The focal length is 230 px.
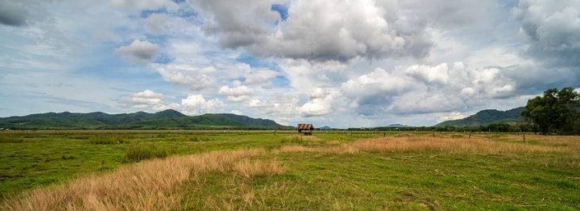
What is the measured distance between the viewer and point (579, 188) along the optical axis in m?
6.93

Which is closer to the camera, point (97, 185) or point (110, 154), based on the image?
point (97, 185)

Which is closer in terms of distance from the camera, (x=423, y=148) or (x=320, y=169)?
(x=320, y=169)

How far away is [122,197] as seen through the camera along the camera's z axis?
5.44 metres

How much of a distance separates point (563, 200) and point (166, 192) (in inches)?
408

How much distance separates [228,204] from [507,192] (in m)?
7.77

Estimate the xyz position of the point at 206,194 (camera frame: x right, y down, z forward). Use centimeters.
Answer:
(-226, 242, 625)

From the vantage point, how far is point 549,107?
49854 mm

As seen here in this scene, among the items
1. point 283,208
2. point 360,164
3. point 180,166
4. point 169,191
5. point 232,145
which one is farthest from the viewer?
point 232,145

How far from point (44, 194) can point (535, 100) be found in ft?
258

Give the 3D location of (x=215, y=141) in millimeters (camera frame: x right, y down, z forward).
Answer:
(-10806, 5338, 33877)

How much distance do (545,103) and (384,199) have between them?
7024 cm

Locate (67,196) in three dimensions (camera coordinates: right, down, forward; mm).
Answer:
(-5696, 2351, 5988)

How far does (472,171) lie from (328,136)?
3838 centimetres

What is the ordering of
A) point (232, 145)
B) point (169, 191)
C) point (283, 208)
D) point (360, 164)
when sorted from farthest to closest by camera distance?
point (232, 145) > point (360, 164) > point (169, 191) > point (283, 208)

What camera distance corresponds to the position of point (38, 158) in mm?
15474

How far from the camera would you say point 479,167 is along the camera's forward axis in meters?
10.6

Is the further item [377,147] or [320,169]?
[377,147]

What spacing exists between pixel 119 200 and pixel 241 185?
301 cm

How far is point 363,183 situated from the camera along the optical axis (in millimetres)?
7632

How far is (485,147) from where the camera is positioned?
17899 millimetres

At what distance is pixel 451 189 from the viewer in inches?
276

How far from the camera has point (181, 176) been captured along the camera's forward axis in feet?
24.5
